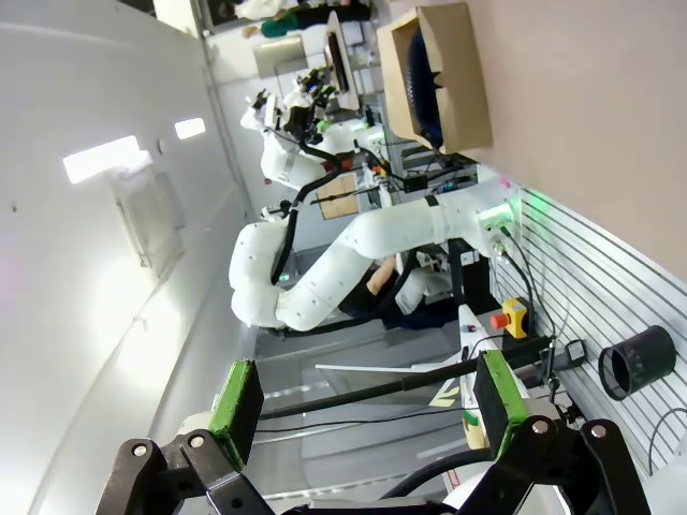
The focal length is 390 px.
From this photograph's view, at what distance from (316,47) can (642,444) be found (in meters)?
5.617

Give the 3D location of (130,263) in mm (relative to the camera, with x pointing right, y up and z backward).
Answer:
(-1453, 14, -2406)

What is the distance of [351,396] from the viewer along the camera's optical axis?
64.7 cm

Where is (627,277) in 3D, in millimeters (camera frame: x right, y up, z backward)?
(443, -19, -497)

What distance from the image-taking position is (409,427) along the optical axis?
3.534 meters

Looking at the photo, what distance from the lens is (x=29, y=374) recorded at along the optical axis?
1.316 m

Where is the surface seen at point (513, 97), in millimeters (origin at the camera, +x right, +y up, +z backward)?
(234, 231, -469)

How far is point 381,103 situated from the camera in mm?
2244

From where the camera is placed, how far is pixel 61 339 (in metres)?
1.599

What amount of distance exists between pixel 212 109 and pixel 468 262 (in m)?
4.227

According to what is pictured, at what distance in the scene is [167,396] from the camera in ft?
7.976

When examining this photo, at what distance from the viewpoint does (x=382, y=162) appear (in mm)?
2426

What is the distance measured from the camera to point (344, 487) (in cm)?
301.9

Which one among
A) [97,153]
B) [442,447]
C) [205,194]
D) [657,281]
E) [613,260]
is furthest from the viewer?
[205,194]

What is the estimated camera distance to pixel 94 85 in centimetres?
221.6

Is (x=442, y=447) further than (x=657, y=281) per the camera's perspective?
Yes

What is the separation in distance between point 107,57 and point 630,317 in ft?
11.360

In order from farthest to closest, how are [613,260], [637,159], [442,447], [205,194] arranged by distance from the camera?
[205,194] → [442,447] → [613,260] → [637,159]

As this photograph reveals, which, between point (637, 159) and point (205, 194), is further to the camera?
point (205, 194)

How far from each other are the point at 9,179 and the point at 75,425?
1.263 metres

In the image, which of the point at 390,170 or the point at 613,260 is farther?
the point at 390,170

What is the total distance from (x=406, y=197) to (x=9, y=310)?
241.2 centimetres

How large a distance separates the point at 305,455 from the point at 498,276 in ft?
9.787
